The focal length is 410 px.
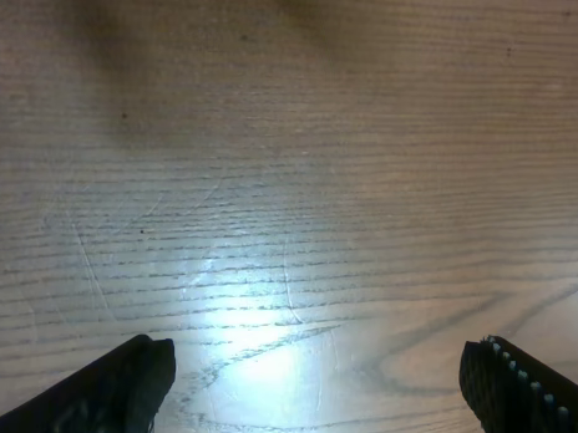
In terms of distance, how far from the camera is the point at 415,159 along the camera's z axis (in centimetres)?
20.3

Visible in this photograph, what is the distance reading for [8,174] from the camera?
165mm

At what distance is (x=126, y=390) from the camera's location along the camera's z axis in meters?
0.084

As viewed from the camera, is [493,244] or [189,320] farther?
[493,244]

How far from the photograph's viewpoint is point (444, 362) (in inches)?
10.05

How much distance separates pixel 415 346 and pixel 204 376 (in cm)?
12.5

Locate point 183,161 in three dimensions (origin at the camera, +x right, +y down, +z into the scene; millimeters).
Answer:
(-45, -24, 178)

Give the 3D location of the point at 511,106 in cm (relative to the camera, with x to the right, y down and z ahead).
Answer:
(11.8, -5.9, 20.5)

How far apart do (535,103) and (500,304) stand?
0.125 metres

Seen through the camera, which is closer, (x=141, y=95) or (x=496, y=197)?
(x=141, y=95)

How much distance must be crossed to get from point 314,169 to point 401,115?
0.051m

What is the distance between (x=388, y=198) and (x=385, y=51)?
0.071 meters

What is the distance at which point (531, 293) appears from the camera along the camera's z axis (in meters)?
0.254

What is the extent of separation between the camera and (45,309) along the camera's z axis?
186mm

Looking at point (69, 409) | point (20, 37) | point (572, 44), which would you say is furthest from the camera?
point (572, 44)

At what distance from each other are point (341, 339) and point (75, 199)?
15.2cm

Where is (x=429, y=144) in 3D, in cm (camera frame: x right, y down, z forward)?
(7.2, -3.7, 20.2)

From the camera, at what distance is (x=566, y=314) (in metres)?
0.269

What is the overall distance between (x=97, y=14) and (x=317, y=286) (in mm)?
153

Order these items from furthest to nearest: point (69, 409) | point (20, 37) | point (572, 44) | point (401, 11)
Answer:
point (572, 44) > point (401, 11) > point (20, 37) > point (69, 409)

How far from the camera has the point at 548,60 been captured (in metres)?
0.201

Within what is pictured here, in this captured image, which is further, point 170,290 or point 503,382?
point 170,290

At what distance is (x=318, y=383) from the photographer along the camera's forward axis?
0.775 feet
